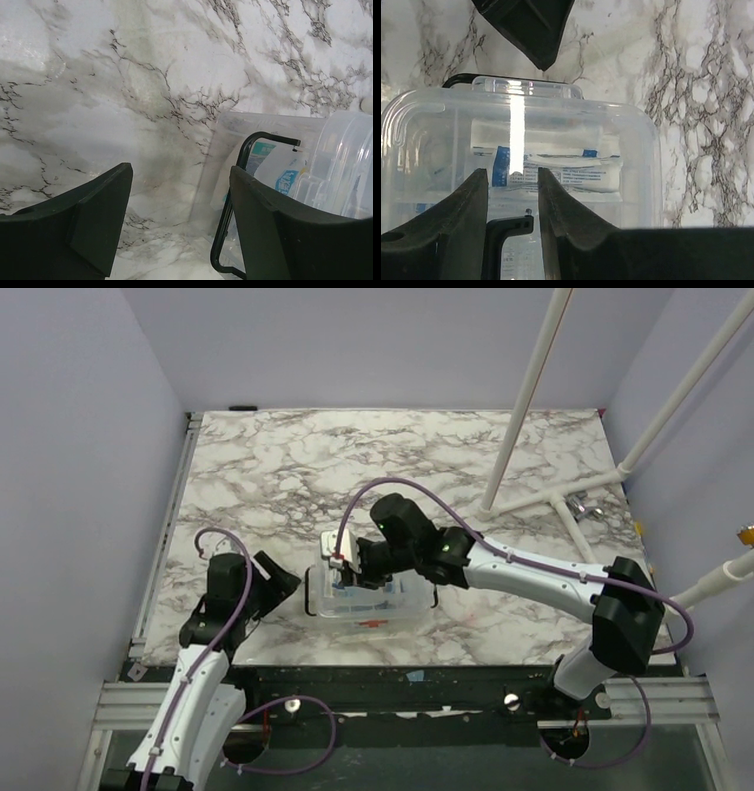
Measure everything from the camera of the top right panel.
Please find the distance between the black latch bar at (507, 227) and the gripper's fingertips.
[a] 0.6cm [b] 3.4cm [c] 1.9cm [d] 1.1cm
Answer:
[b]
